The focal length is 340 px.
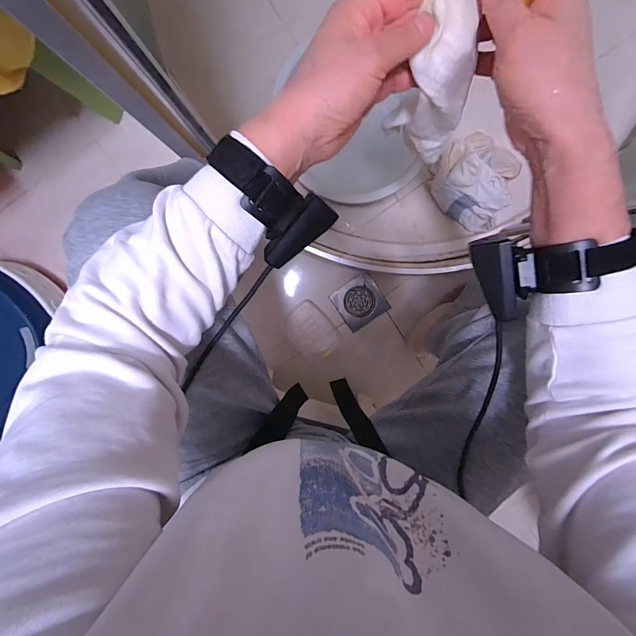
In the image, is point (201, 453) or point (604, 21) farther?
point (604, 21)

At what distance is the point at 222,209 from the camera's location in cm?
23.5

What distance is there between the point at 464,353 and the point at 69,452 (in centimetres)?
38.6

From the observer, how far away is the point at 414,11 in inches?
9.14

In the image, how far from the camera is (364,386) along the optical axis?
2.510 feet

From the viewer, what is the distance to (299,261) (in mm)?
732

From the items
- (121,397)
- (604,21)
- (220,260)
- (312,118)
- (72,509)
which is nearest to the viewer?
(72,509)

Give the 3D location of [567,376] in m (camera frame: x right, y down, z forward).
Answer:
(0.189, 0.044, 0.260)

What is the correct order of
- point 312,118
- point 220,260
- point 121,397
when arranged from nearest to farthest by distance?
point 121,397
point 312,118
point 220,260

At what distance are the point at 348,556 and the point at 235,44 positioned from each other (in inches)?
33.24

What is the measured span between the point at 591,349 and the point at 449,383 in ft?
0.56

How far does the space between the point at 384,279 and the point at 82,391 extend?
64.4 centimetres

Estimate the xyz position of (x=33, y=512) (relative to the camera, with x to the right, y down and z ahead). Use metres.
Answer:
(-0.112, 0.077, 0.136)

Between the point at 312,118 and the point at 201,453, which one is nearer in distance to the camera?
the point at 312,118

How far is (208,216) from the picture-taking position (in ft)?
0.77

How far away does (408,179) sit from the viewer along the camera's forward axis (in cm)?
62.8

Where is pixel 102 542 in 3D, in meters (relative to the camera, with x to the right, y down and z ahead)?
(-0.086, 0.090, 0.138)

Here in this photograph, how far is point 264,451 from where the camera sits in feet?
0.82

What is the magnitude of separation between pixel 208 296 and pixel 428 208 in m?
0.60

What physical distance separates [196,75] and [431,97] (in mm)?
571

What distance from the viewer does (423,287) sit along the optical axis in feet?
2.46

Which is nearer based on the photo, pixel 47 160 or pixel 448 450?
pixel 448 450

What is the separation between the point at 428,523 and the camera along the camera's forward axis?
23.3cm
